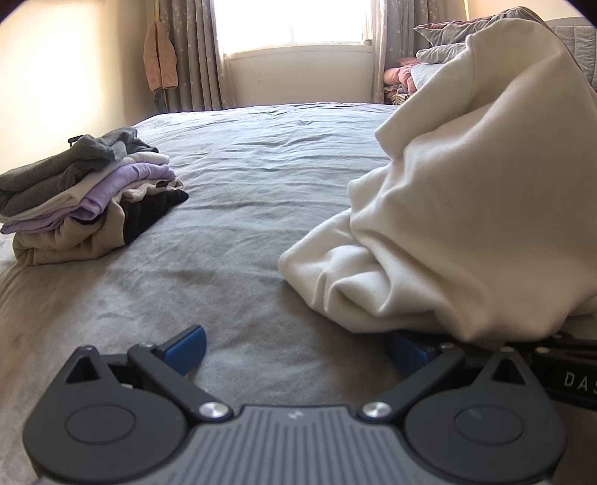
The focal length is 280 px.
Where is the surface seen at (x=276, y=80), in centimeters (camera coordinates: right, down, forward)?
(-15.2, -157.2, 204.0)

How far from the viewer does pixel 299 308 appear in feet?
0.546

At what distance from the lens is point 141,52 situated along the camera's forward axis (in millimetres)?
1750

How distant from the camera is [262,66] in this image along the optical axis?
1972mm

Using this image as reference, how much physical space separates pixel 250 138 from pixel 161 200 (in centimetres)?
36.7

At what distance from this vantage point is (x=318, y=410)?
6.1cm

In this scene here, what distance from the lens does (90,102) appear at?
142.5 cm

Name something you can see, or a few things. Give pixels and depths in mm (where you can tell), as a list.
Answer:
- cream-white garment (466, 208)
- hanging pink coat (160, 60): 1747 mm
- grey bed (243, 193): 314 mm

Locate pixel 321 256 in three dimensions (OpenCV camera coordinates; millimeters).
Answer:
(18, -4, 182)

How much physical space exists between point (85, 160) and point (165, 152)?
0.425m

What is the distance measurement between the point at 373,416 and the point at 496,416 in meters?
0.034

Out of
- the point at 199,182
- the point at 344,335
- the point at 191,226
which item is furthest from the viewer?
the point at 199,182

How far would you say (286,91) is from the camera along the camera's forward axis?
209.7 centimetres

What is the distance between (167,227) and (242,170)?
0.566ft

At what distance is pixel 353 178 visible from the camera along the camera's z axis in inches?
13.66

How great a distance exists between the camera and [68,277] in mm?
197

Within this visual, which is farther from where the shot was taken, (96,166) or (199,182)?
(199,182)

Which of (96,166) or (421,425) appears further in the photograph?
(96,166)
